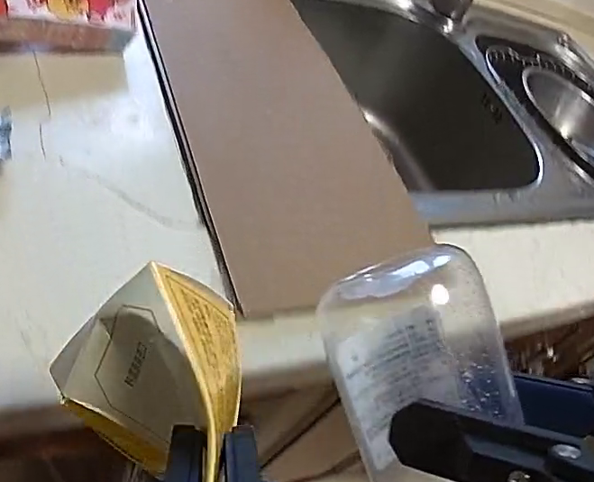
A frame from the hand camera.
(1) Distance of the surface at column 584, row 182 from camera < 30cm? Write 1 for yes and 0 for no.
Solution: 0
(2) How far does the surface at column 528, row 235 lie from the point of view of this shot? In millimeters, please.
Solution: 514
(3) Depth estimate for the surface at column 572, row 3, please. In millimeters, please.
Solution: 1025
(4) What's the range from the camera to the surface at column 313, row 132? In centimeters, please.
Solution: 45.9
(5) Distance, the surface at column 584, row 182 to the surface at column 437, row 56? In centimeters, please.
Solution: 27.9
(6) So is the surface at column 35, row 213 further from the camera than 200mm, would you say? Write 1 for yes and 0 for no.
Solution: 1
